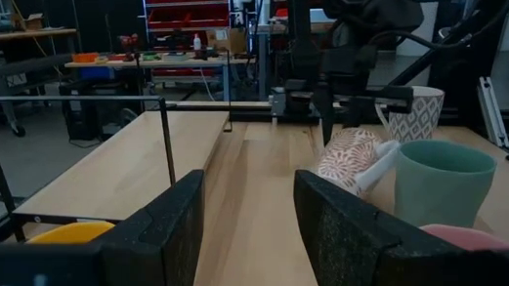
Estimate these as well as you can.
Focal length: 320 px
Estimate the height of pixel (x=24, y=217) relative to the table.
Approx. 3.9 centimeters.
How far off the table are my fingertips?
Approx. 19.5 centimeters.
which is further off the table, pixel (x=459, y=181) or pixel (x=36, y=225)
Pixel (x=459, y=181).
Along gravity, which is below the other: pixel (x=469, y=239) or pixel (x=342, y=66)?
Pixel (x=469, y=239).
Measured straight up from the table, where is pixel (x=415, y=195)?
Approx. 6.1 centimeters.
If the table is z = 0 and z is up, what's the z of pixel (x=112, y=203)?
Approx. 4.7 centimeters.
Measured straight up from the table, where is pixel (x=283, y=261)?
Approx. 0.0 centimeters.
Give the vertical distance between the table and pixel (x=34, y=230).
Approx. 2.0 centimeters.
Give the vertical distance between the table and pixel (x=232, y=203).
Approx. 0.0 centimeters.
